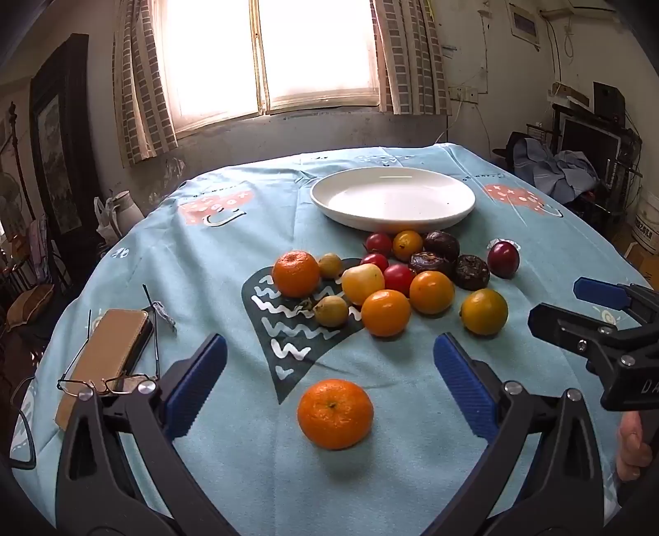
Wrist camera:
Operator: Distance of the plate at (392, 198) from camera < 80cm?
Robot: yes
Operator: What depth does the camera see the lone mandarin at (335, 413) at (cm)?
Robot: 11.9cm
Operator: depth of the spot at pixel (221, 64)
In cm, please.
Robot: 87.2cm
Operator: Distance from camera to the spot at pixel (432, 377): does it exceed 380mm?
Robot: no
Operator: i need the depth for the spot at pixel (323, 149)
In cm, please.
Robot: 113.5cm
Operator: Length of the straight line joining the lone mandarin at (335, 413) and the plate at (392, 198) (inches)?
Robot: 13.7in
